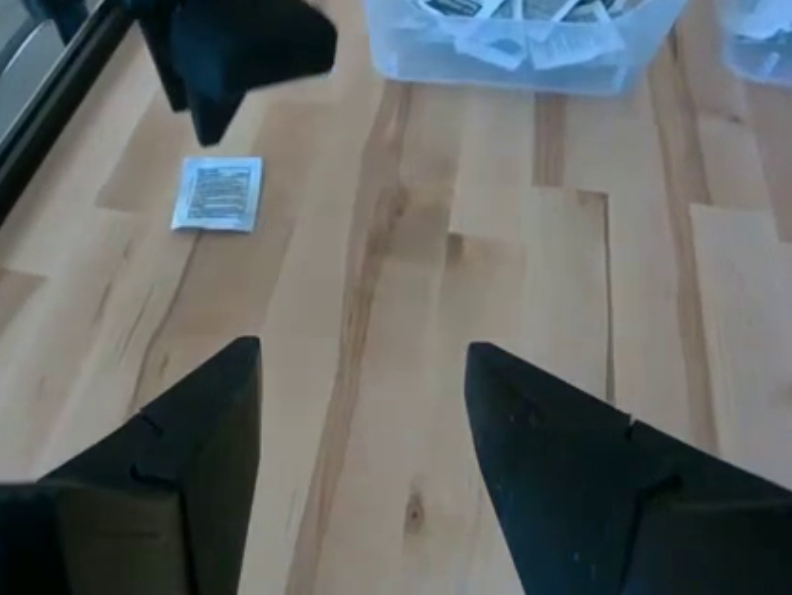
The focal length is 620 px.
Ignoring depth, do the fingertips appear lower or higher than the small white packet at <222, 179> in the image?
Lower.
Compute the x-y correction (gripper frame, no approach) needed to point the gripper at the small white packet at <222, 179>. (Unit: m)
0.069 metres to the left, 0.029 metres down.
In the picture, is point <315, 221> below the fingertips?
No.
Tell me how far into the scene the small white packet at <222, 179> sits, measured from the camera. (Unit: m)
0.387 metres.
